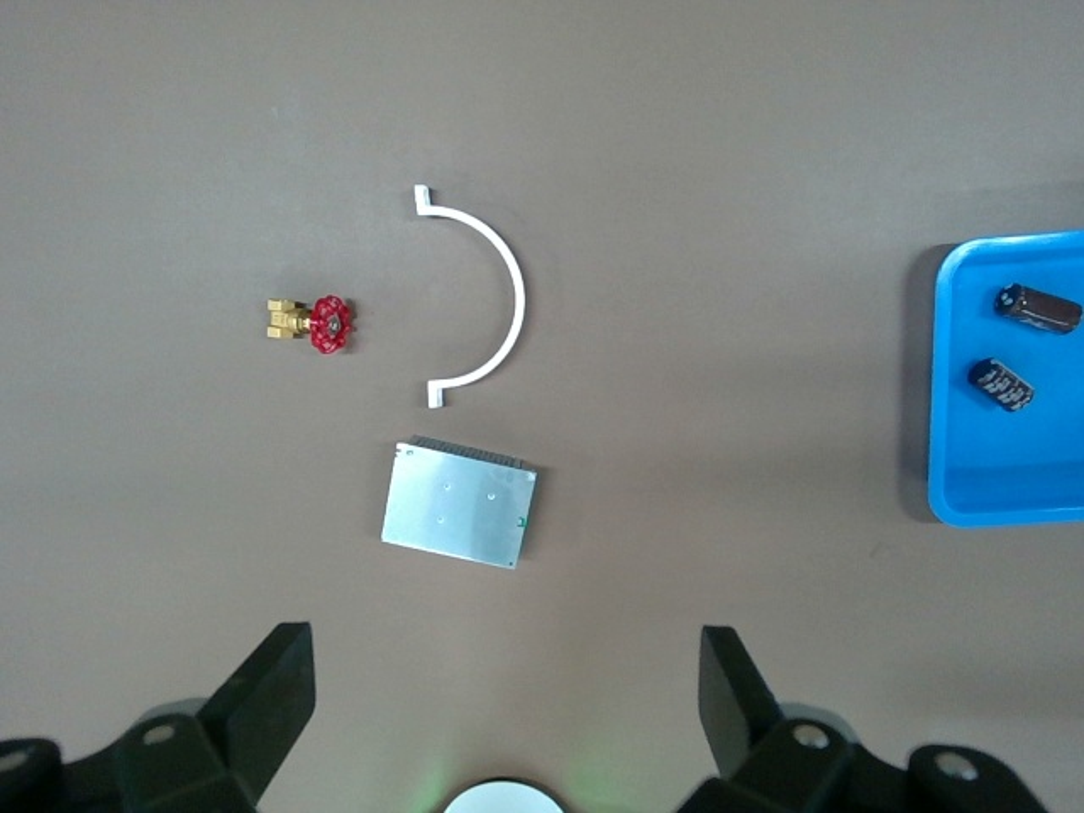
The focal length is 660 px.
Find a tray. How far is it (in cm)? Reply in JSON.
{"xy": [983, 492], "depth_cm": 62.2}
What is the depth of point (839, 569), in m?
0.65
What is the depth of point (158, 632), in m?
0.69
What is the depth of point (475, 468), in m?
0.60
